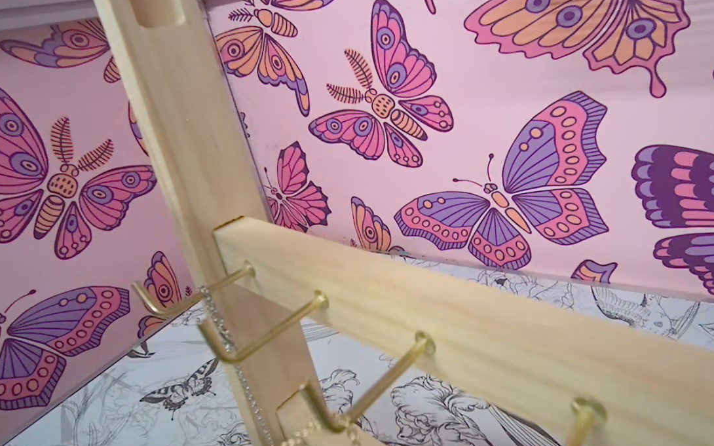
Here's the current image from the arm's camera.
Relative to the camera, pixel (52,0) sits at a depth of 0.597 metres.
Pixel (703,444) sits 0.065 metres from the camera.
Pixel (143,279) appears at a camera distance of 0.730 metres.
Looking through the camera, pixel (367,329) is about 0.125 metres away.
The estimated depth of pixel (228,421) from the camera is 0.469 metres.
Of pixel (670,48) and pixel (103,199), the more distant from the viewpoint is pixel (103,199).
